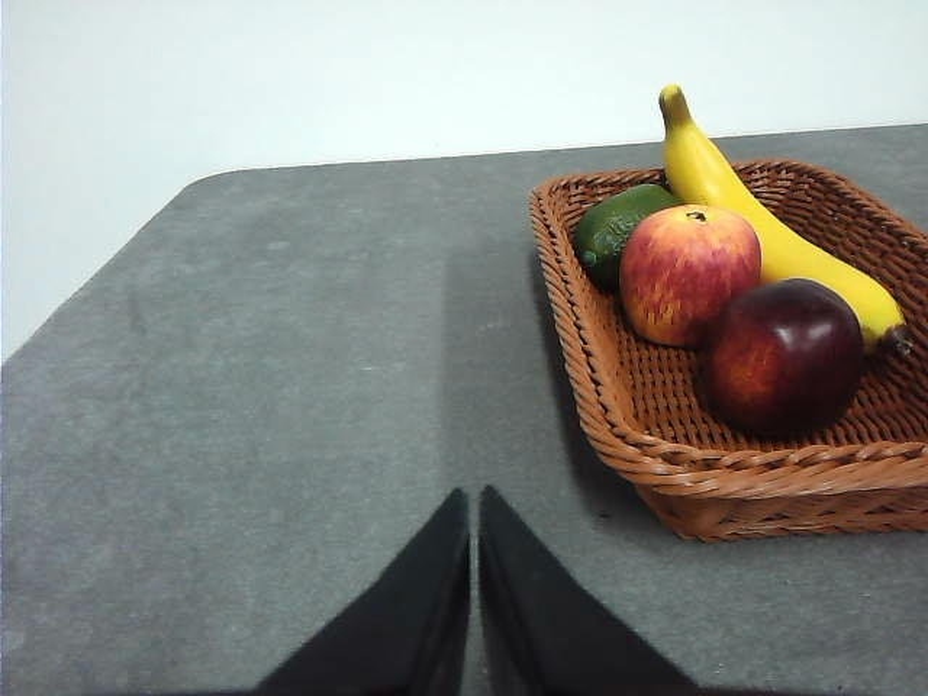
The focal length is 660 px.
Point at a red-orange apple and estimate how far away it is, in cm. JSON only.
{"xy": [690, 257], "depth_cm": 31.6}
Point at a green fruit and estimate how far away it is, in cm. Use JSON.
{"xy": [603, 231], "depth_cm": 38.5}
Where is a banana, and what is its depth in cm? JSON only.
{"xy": [701, 174], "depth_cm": 39.4}
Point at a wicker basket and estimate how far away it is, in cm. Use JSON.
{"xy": [714, 482], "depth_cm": 20.5}
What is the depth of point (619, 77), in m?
0.67
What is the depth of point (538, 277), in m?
0.46
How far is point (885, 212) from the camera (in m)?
0.36
